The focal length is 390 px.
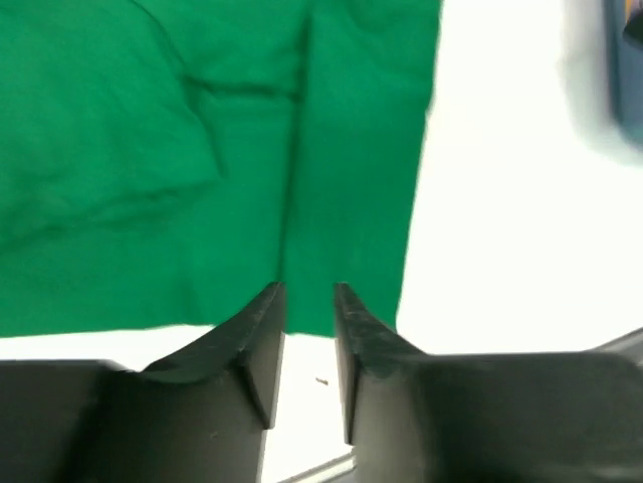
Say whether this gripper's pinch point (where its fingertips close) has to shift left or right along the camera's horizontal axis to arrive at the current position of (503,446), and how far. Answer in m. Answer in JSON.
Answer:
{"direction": "right", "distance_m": 0.020}

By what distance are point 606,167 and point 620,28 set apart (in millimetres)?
103

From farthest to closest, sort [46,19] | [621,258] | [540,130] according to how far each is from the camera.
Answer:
[621,258] > [540,130] > [46,19]

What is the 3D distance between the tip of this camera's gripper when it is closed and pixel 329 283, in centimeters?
11.2

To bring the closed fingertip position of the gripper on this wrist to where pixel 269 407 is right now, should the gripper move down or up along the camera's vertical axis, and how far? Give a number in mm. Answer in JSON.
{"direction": "down", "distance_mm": 30}

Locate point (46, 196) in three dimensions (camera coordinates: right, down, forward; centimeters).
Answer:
(-14.9, -2.7, 20.8)

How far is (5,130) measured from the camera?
199mm

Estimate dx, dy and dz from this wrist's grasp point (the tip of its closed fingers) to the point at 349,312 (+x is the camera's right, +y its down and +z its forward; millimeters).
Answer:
(13, 2, -40)

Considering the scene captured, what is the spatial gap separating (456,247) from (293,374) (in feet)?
0.509

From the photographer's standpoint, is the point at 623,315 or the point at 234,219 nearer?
the point at 234,219

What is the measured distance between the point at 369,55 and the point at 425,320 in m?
0.194

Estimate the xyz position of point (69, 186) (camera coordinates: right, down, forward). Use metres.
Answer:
(-0.136, -0.032, 0.208)

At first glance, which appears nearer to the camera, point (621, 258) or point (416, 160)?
point (416, 160)

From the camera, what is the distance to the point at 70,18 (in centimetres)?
19.7

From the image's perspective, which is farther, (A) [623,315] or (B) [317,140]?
(A) [623,315]

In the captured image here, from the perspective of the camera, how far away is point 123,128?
0.211 m

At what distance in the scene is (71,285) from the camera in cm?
22.9

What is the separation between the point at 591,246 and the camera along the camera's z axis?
1.110 ft

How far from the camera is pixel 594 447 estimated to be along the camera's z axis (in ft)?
0.097

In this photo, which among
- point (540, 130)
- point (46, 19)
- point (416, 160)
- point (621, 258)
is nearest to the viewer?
point (46, 19)

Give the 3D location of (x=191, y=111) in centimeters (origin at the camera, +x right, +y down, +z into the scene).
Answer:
(-7.5, -7.6, 21.9)

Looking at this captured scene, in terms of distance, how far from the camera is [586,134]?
31.1cm

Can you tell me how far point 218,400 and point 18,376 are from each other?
0.032 meters

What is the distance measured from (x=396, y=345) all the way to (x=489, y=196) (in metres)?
0.248

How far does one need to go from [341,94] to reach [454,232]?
0.135 metres

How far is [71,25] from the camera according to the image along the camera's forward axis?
19.8 cm

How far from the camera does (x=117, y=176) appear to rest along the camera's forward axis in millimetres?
212
